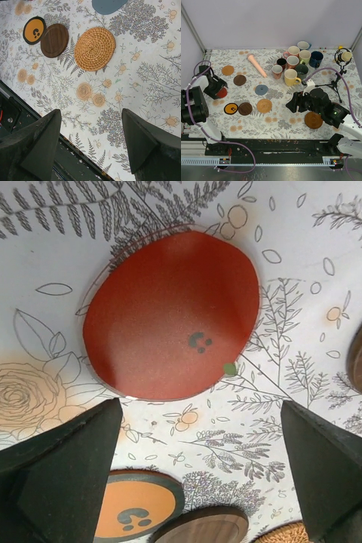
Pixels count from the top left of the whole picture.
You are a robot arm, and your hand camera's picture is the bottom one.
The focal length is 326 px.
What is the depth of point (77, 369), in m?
0.147
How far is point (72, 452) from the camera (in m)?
0.094
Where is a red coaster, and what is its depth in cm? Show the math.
Pixel: (173, 317)
Edge pixels: (114, 388), (232, 245)
Apparent size = sqrt((232 - 114)**2 + (388 - 245)**2) = 185 px
True size ~ 8.5 cm
Depth = focal length * true size / apparent size = 326 * 8.5 / 185 = 15.0 cm
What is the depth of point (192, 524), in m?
0.253
